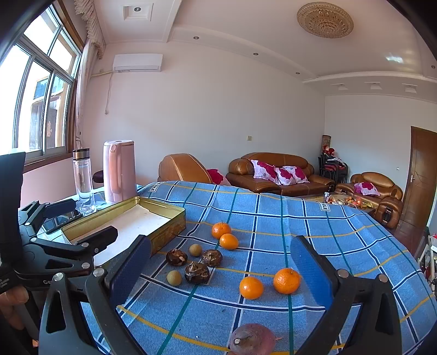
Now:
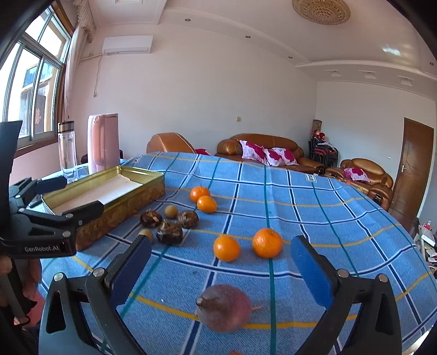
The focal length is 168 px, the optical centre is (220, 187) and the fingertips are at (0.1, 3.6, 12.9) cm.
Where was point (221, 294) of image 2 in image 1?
[253, 333]
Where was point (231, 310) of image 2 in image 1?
[260, 345]
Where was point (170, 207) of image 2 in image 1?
[194, 245]
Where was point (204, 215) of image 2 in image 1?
[227, 252]
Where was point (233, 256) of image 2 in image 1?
[257, 295]
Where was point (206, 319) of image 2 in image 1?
[239, 352]
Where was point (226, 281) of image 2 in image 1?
[251, 317]
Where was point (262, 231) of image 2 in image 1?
[283, 271]
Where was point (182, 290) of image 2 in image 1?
[214, 327]
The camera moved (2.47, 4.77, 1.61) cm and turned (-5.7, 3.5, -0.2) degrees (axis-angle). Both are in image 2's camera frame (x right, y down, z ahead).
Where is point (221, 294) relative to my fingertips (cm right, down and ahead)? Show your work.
Match in image 1: (253, 333)
Lens distortion: too large to triangulate
Depth: about 12.5 cm
Right of the camera: about 0.1 cm
Down from the camera: about 9.2 cm
Offset = (right, down, depth) - fingertips = (0.1, 9.2, 12.5) - (0.1, 3.6, 12.9) = (0.0, 5.6, -0.4) cm
Between the fingers? no
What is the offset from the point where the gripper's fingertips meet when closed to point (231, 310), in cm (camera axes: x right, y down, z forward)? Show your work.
Match in image 1: (260, 345)
Lens distortion: too large to triangulate
Depth: about 11.1 cm
Right of the camera: about 0.9 cm
Down from the camera: about 10.1 cm
Offset = (right, down, depth) - fingertips = (0.9, 10.1, 11.1) - (0.1, 3.6, 12.9) = (0.8, 6.5, -1.8) cm
Between the fingers? no
